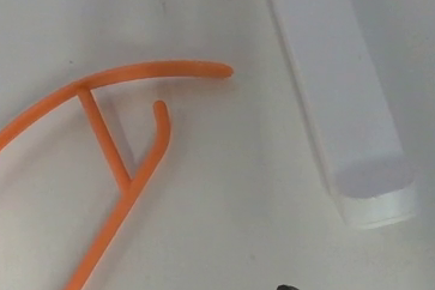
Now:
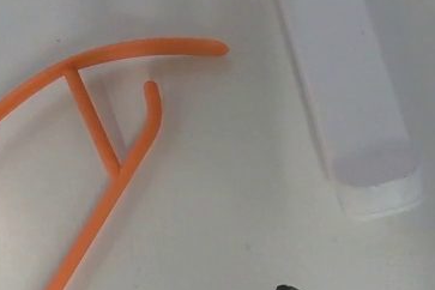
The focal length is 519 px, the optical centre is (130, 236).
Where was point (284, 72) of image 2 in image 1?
[286, 92]
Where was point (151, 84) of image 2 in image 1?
[160, 103]
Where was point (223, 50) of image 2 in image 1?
[228, 73]
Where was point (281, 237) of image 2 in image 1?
[284, 247]
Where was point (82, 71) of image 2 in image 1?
[94, 91]
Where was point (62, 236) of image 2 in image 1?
[74, 247]
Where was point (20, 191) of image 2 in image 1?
[34, 204]
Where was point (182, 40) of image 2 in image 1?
[189, 62]
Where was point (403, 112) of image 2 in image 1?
[397, 129]
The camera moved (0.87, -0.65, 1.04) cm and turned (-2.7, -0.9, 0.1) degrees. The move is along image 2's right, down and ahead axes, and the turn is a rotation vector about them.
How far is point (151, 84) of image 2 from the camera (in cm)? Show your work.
In image 1: (160, 103)
Lens distortion: small
Without the rotation = (160, 103) rotated by (2.7, 0.9, -0.1) degrees = (168, 76)
Parallax in x = 168 - 151 = 17 px
Pixels from centre = 168 - 130 = 38 px
Depth = (focal length · move right - pixels from centre · move ahead) / parallax = (519 · 0.87 - 38 · 1.04) / 17 = (451.53 - 39.52) / 17 = 412.01 / 17 = 24.2 cm
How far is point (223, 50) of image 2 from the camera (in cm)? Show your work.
In image 1: (228, 73)
Lens distortion: small
Without the rotation = (228, 73) rotated by (2.7, 0.9, -0.1) degrees = (238, 45)
Parallax in x = 238 - 223 = 15 px
Pixels from centre = 238 - 130 = 108 px
Depth = (focal length · move right - pixels from centre · move ahead) / parallax = (519 · 0.87 - 108 · 1.04) / 15 = (451.53 - 112.32) / 15 = 339.21 / 15 = 22.6 cm
